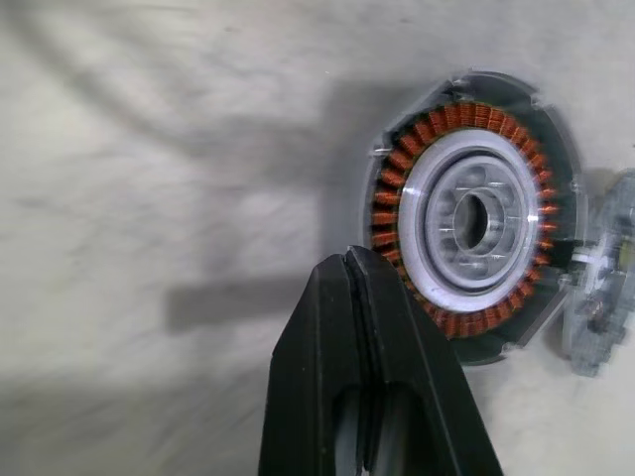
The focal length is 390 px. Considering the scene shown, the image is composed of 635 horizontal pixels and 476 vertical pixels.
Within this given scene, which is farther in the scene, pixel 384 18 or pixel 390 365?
pixel 384 18

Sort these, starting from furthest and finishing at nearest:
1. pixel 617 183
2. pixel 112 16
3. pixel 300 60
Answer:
1. pixel 617 183
2. pixel 300 60
3. pixel 112 16

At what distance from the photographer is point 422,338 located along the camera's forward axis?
0.216 feet

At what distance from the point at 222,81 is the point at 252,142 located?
0.019 metres

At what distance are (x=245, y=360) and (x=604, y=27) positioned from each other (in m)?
0.210

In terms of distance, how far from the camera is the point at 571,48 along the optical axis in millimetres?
167

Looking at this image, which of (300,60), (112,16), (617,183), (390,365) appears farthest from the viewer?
(617,183)

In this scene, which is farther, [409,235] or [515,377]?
[515,377]

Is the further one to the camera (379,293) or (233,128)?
(233,128)

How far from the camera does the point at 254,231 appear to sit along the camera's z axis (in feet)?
0.385

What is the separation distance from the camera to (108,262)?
0.337 feet

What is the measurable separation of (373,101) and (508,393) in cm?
12.9

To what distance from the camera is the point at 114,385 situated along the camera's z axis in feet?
0.341

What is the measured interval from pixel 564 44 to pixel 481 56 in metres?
0.048

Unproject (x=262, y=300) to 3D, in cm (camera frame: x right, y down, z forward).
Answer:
(-1.5, 1.9, 11.9)

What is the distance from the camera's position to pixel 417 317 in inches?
2.73

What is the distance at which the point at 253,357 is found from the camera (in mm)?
118

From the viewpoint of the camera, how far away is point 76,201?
0.099 meters

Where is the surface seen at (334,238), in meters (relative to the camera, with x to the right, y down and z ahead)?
(0.007, 0.000, 0.126)

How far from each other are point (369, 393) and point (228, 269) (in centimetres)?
6.5

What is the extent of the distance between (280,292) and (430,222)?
5.0 cm

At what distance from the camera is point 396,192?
0.116 m

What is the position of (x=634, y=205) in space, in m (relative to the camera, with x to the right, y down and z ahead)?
(0.133, -0.013, 0.160)
